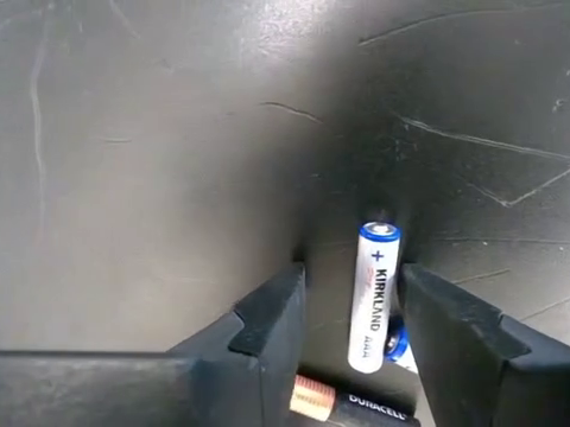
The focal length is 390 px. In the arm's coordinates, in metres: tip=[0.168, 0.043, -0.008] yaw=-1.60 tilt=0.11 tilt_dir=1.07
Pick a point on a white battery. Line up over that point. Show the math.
White battery: at (377, 295)
Where the gripper would land: (353, 284)
Gap right in the image ≈ 0.006 m
Gap up in the image ≈ 0.000 m
Image right, in the arm's axes = (cos(yaw), sin(yaw)) = (cos(-1.60), sin(-1.60)) = (-0.029, -1.000)
Image up, in the arm's axes = (-sin(yaw), cos(yaw)) = (1.000, -0.029)
Move = gap right · image right + gap up · image up = 0.006 · (-0.029, -1.000) + 0.000 · (1.000, -0.029) = (0.000, -0.006) m
Goal = tip + move = (0.168, 0.043) + (0.000, -0.006) = (0.168, 0.037) m
Length of the move = √(0.000² + (-0.006)²) = 0.006 m
Lined up before moving (within 0.02 m)? 0.006 < 0.02, so yes
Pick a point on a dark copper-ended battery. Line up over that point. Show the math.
Dark copper-ended battery: at (353, 402)
Where the gripper would land: (353, 284)
Gap right in the image ≈ 0.000 m
Gap up in the image ≈ -0.039 m
Image right, in the arm's axes = (cos(yaw), sin(yaw)) = (cos(-1.60), sin(-1.60)) = (-0.029, -1.000)
Image up, in the arm's axes = (-sin(yaw), cos(yaw)) = (1.000, -0.029)
Move = gap right · image right + gap up · image up = 0.000 · (-0.029, -1.000) + (-0.039) · (1.000, -0.029) = (-0.039, 0.001) m
Goal = tip + move = (0.168, 0.043) + (-0.039, 0.001) = (0.129, 0.044) m
Length of the move = √((-0.039)² + 0.001²) = 0.039 m
Lined up before moving (within 0.02 m)? 0.039 ≥ 0.02, so no
